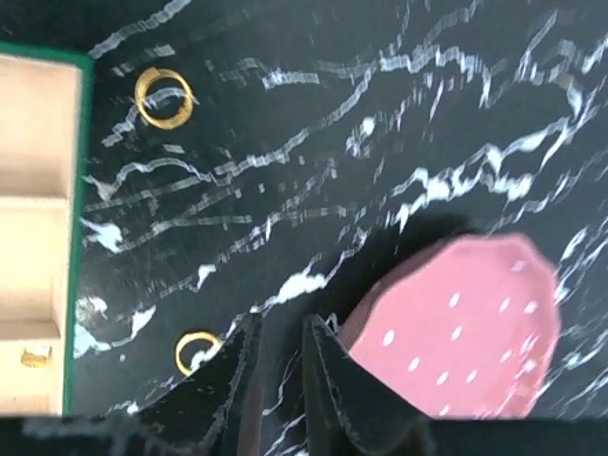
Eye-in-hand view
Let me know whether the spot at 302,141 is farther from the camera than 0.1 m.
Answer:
yes
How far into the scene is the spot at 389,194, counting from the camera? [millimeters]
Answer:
The depth is 285 mm.
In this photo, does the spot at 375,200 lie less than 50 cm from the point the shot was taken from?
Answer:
yes
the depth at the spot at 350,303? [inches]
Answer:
It's 11.6 in away.
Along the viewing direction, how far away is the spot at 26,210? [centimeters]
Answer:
Roughly 18.5 cm.
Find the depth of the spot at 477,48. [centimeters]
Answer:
Roughly 28.8 cm from the viewpoint.
